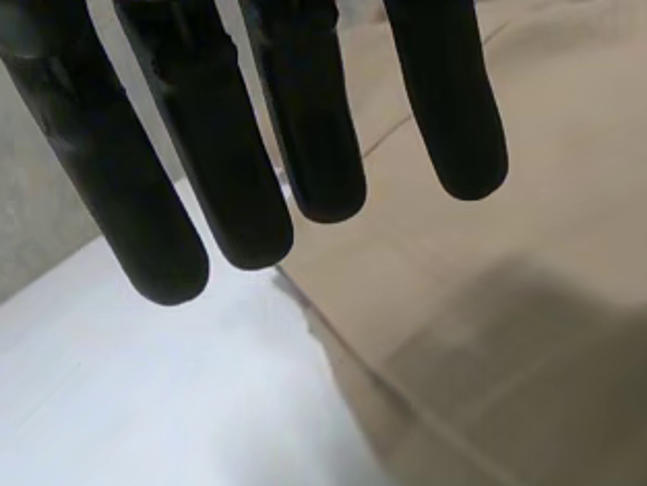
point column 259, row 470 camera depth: 31.7 cm
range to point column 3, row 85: 63.5 cm
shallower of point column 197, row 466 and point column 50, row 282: Point column 197, row 466
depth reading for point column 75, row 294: 55.3 cm
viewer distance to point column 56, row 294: 57.6 cm
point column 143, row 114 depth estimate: 66.9 cm
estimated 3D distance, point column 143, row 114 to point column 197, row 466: 39.3 cm
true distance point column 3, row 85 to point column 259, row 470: 42.9 cm
